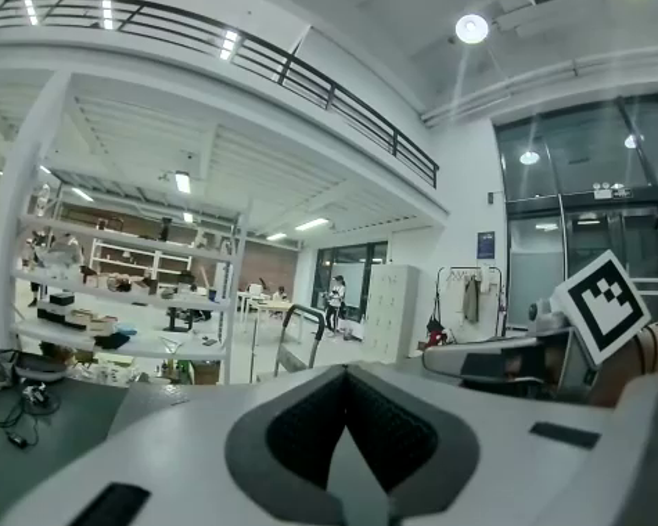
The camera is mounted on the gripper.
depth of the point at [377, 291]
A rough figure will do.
about 4.1 m
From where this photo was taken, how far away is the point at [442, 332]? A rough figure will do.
about 3.0 m
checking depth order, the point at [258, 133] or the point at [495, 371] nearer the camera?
the point at [495, 371]
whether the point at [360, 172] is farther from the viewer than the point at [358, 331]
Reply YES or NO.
NO
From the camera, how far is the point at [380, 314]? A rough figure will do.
about 3.9 m
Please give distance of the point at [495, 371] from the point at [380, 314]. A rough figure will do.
about 4.0 m
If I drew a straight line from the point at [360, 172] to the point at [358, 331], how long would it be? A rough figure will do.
about 3.9 m
